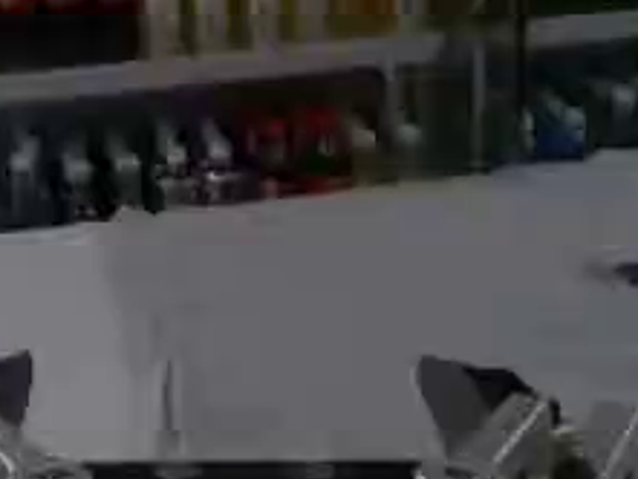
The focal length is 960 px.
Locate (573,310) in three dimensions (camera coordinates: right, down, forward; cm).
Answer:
(12.6, 3.4, 51.7)

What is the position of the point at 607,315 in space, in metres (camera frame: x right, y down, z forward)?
(0.141, 0.036, 0.511)

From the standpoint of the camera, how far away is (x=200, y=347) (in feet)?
1.581

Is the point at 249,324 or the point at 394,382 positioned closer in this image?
the point at 394,382

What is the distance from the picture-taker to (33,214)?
136.5 cm

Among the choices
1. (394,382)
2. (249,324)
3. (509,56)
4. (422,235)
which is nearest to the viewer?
(394,382)

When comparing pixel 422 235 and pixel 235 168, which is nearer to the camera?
pixel 422 235

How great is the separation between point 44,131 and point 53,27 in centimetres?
25.2

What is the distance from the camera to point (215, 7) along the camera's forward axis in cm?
133.3

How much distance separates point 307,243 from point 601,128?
106.0 cm

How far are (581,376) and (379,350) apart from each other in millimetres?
91

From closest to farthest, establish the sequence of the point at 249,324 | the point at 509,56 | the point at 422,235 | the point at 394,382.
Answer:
the point at 394,382 < the point at 249,324 < the point at 422,235 < the point at 509,56

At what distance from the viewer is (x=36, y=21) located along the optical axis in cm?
128.1

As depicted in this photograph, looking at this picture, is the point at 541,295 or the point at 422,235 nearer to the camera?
the point at 541,295

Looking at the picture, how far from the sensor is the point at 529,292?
53.4 cm

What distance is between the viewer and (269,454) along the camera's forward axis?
409 millimetres

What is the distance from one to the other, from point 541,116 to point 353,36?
34.9cm

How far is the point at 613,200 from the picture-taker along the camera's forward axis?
0.646 metres

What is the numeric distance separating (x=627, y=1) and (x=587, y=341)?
1.137 meters

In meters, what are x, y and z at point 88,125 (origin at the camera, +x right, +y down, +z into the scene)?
(-0.385, -0.189, 1.542)

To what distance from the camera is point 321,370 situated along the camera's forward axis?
0.464 metres

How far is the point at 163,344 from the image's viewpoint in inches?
18.94

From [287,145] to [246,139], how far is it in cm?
7.6
